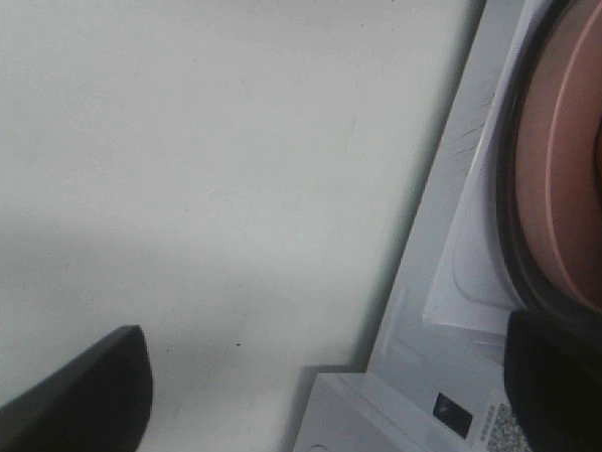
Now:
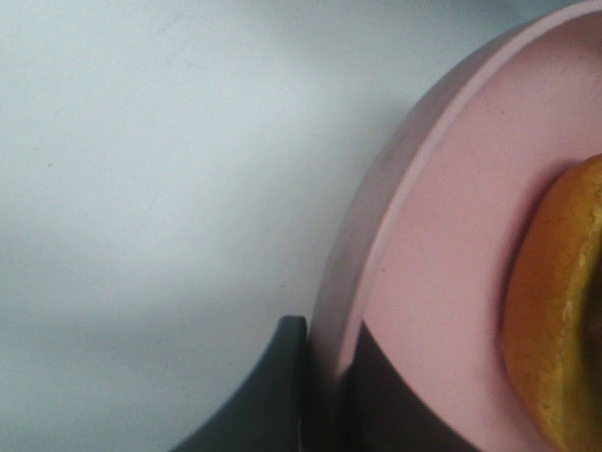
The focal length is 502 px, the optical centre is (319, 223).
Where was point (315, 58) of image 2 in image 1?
out of view
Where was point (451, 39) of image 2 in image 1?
out of view
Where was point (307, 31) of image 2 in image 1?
out of view
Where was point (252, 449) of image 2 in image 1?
on the gripper
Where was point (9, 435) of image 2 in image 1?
out of view
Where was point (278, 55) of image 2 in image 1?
out of view
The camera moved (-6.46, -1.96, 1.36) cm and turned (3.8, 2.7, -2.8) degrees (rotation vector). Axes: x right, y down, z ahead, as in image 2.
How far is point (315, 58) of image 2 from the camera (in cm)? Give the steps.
In image 1: out of view, so can't triangulate
Depth by eye ~ 20.3 cm
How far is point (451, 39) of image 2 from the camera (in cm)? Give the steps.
In image 1: out of view, so can't triangulate
Depth by eye ~ 24.3 cm
